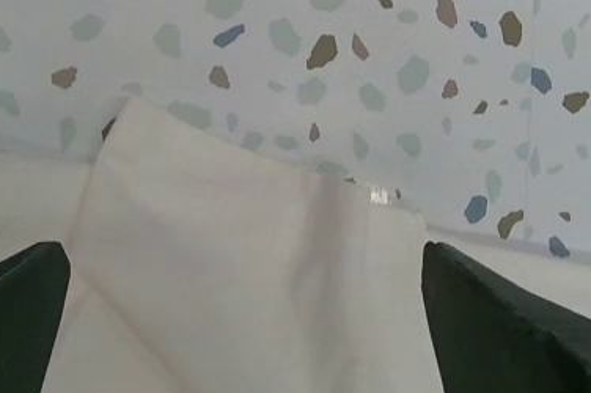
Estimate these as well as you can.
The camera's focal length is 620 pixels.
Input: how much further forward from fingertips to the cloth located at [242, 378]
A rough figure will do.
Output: Approximately 27mm.
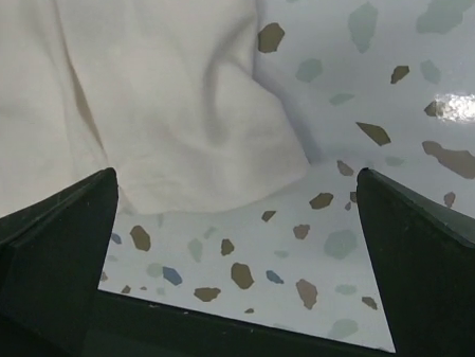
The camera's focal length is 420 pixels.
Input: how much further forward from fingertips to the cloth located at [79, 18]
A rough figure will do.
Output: Approximately 118mm.
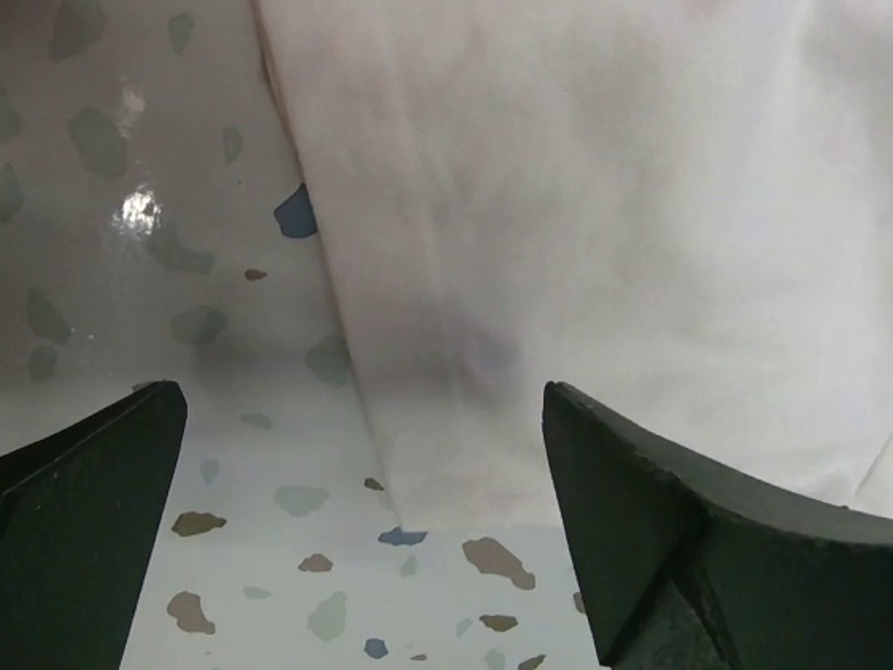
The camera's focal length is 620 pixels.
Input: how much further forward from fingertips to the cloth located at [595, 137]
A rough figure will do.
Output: Approximately 45mm.
